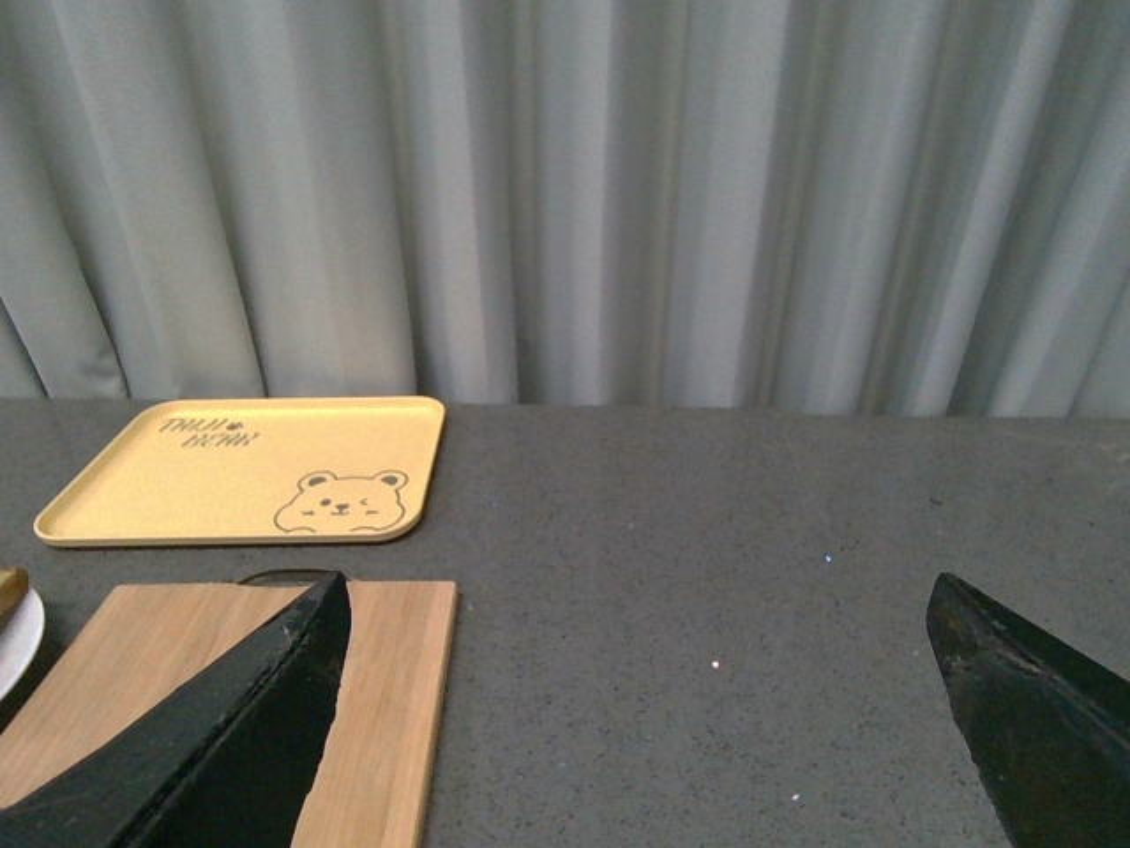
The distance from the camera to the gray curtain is 26.0 inches.
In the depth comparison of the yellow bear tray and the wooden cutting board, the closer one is the wooden cutting board.
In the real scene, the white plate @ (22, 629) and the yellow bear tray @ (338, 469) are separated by 10.2 inches, point to point.
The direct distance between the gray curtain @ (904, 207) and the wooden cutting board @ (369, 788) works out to 25.6 inches.
